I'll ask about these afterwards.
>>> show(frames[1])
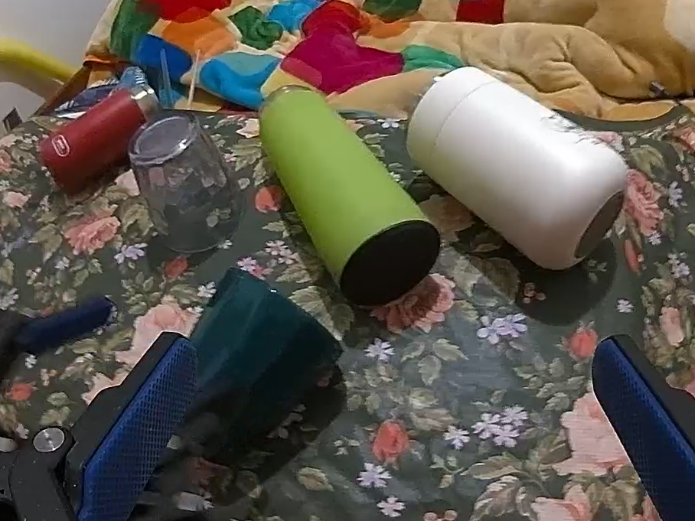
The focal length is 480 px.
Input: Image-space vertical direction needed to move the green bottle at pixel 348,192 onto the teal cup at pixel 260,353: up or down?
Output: down
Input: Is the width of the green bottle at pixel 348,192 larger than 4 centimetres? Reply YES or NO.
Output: YES
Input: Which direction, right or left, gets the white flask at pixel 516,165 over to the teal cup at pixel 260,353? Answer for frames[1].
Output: left
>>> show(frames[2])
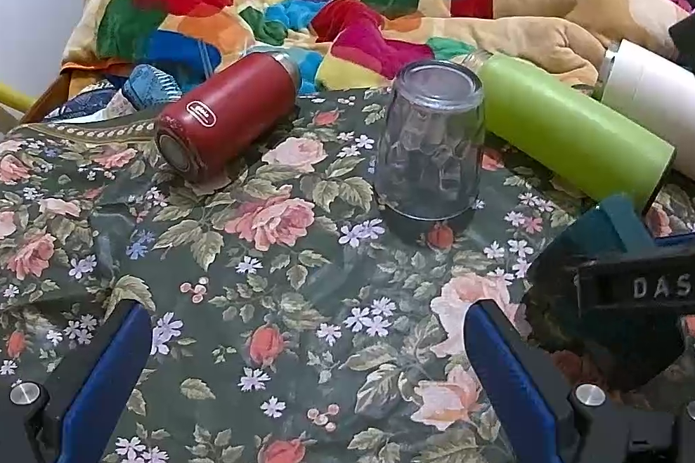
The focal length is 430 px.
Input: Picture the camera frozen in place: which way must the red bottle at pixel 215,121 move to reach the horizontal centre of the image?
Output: right
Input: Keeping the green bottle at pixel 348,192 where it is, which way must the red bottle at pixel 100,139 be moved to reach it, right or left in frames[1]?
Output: right
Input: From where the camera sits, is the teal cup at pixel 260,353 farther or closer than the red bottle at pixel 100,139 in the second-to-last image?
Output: closer
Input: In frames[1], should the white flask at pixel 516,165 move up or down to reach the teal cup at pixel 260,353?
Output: down
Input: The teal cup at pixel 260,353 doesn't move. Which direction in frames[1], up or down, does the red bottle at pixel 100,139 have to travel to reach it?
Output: down
